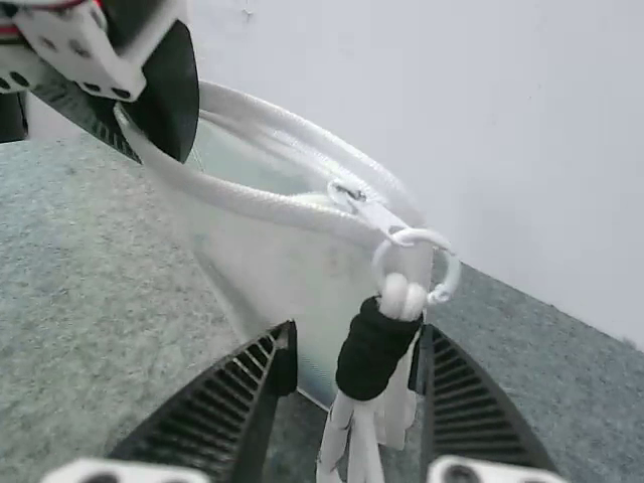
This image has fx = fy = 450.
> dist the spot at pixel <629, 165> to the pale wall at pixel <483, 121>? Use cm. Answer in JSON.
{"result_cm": 13.9}
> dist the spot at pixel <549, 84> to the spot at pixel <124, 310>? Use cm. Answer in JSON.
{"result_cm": 41.4}
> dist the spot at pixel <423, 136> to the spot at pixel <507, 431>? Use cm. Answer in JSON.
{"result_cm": 46.8}
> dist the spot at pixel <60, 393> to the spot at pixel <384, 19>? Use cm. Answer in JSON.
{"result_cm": 46.5}
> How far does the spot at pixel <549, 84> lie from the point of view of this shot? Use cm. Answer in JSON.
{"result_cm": 42.2}
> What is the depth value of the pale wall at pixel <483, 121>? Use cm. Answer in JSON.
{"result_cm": 47.1}
